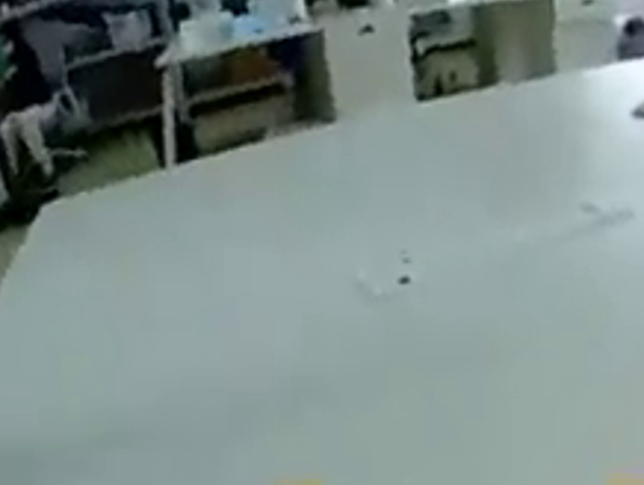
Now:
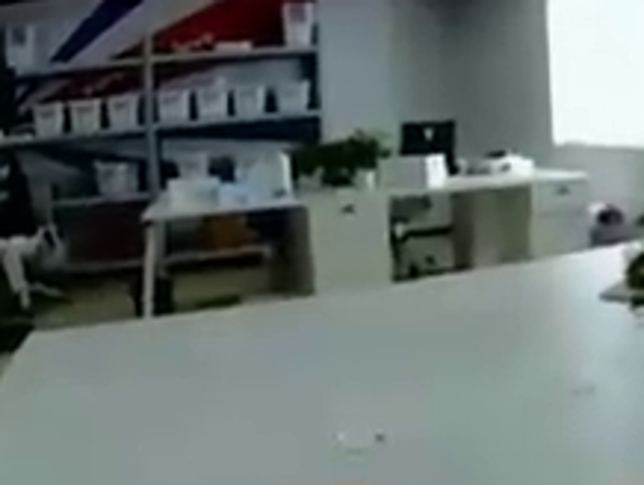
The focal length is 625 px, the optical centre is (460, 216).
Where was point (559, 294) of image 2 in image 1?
[589, 112]
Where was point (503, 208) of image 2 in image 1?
[526, 19]
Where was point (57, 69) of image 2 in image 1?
out of view
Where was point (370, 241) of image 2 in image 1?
[391, 60]
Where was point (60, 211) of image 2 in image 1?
[74, 71]
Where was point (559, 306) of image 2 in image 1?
[590, 125]
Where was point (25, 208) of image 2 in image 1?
[36, 77]
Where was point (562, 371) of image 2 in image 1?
[595, 196]
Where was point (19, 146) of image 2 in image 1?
[25, 16]
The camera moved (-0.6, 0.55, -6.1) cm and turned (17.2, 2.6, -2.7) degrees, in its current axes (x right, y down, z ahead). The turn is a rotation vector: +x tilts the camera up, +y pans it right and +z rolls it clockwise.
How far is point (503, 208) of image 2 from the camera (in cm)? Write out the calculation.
In image 1: (526, 19)
Lens distortion: too large to triangulate
Depth by eye ≈ 398.4 cm
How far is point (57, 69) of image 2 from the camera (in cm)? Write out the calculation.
In image 1: out of view, so can't triangulate
Depth by eye ≈ 494.9 cm
